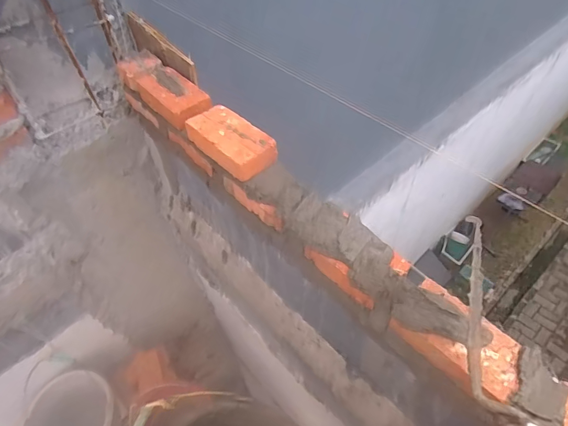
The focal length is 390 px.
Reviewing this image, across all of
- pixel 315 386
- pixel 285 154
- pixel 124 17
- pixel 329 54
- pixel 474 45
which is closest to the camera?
pixel 124 17

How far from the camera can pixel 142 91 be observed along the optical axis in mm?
755

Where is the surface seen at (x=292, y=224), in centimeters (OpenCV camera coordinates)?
(1.3, 1.7, 58.0)

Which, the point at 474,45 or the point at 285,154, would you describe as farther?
the point at 474,45

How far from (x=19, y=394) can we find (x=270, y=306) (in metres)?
0.764

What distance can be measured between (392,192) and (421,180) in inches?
12.52

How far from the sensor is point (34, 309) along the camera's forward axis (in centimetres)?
95.6

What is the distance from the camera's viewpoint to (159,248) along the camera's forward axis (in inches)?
48.44

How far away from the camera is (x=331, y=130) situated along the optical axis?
189.7 centimetres

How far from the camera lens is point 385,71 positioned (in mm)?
1865

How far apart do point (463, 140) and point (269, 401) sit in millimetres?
1953

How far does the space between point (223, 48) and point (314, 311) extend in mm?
1002

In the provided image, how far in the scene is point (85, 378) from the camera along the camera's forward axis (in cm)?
110.1

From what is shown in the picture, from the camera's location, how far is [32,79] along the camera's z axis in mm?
759

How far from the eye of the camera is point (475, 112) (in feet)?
7.902

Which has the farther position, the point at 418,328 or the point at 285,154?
the point at 285,154

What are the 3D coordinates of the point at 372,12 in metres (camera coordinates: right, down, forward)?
(0.366, -0.829, 1.637)

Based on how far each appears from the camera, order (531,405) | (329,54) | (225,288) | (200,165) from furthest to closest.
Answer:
(329,54) → (225,288) → (200,165) → (531,405)

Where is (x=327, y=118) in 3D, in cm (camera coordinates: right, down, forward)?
(20.5, -44.5, 186.0)

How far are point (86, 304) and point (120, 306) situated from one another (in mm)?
138

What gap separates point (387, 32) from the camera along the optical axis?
174.0 cm

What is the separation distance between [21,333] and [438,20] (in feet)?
6.573

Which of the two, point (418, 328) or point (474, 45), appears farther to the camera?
point (474, 45)
